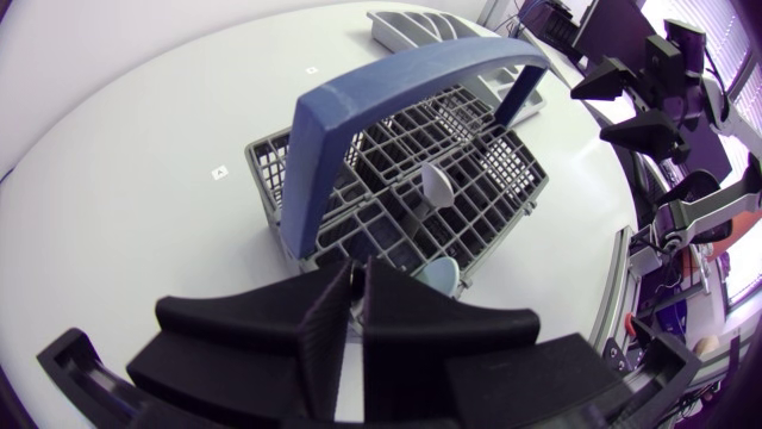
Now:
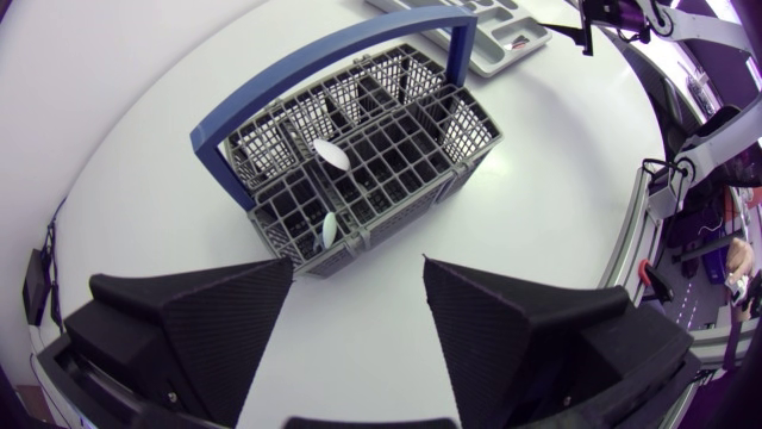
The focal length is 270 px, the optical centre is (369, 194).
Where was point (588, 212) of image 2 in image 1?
[580, 272]
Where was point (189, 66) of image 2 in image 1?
[177, 59]
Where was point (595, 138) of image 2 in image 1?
[583, 203]
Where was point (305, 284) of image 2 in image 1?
hidden
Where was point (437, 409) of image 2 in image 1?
out of view
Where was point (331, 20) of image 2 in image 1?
[338, 49]
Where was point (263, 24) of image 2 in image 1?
[266, 36]
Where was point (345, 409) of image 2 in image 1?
out of view
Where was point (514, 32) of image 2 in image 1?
hidden
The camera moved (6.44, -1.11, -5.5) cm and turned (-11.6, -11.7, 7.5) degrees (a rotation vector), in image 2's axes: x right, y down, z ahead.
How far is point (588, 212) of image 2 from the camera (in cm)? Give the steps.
Match in image 1: (580, 272)
Lens distortion: too large to triangulate
Estimated depth ≈ 30.9 cm
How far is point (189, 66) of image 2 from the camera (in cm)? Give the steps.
Match in image 1: (177, 59)
Lens distortion: too large to triangulate
Estimated depth ≈ 43.9 cm
